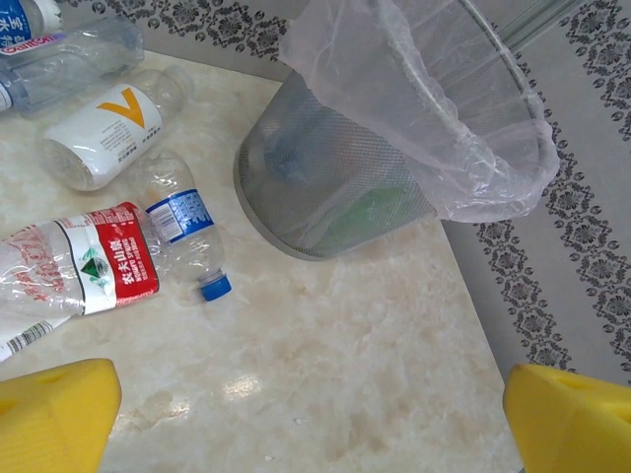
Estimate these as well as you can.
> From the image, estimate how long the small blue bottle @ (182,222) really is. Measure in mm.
160 millimetres.
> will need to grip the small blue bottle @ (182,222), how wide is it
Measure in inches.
2.1 inches.
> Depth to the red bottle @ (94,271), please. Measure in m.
0.307 metres.
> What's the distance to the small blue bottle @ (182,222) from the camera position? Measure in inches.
14.9 inches.
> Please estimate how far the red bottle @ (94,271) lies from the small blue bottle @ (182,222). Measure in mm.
96 millimetres.
